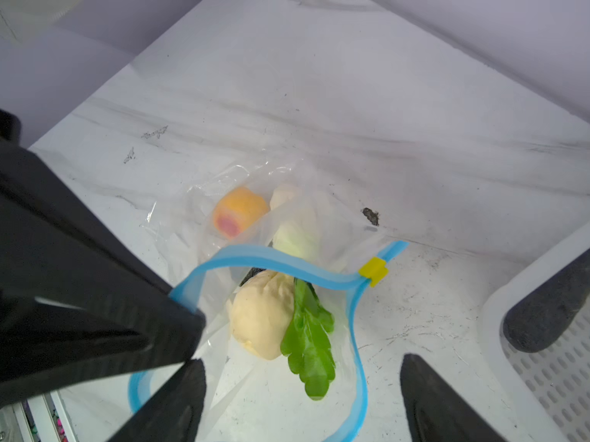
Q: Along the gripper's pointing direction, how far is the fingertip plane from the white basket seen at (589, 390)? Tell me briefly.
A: Approx. 8.7 centimetres.
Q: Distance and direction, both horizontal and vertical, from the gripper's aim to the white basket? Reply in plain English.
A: 27.8 centimetres to the right and 15.7 centimetres down, then it's aligned.
